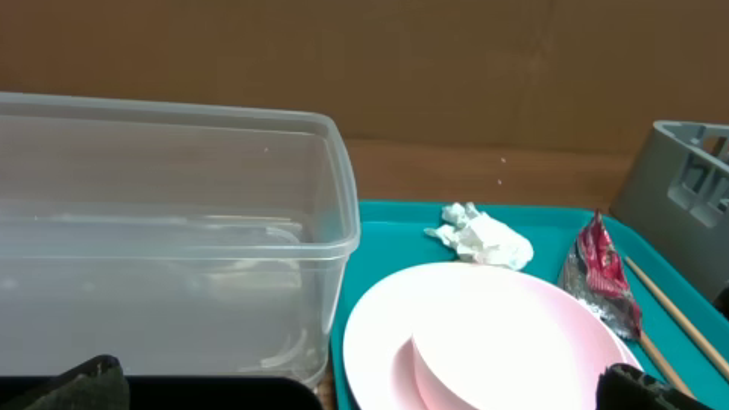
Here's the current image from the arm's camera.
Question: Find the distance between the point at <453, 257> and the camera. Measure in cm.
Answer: 42.2 cm.

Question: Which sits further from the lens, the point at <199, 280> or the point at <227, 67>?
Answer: The point at <227, 67>.

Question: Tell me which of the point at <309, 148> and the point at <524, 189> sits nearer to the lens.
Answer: The point at <309, 148>.

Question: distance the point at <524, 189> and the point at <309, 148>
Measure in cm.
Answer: 28.7 cm.

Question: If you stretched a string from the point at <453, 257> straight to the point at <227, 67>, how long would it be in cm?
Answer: 33.9 cm.

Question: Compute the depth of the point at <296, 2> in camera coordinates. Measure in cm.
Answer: 53.6 cm.

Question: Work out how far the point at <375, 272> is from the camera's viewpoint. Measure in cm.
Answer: 39.2 cm.

